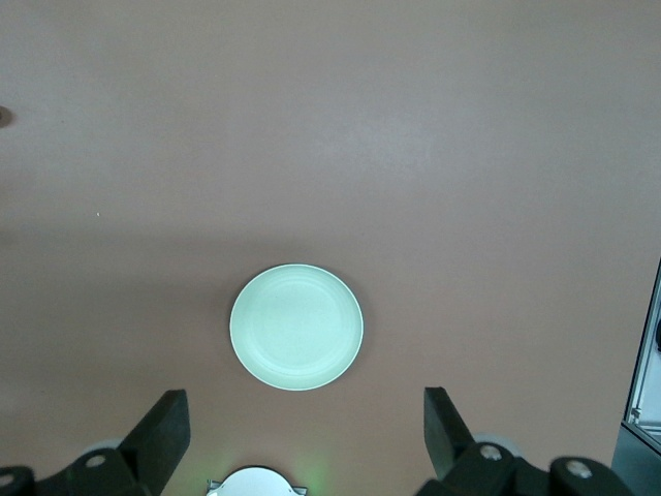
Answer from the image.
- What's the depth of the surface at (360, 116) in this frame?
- 638 mm
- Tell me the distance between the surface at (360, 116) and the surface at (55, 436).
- 785 mm
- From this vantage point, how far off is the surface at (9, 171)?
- 640 mm
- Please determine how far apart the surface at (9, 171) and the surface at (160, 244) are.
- 264 mm
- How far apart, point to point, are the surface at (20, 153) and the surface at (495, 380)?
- 893 mm
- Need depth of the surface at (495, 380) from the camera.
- 723 mm
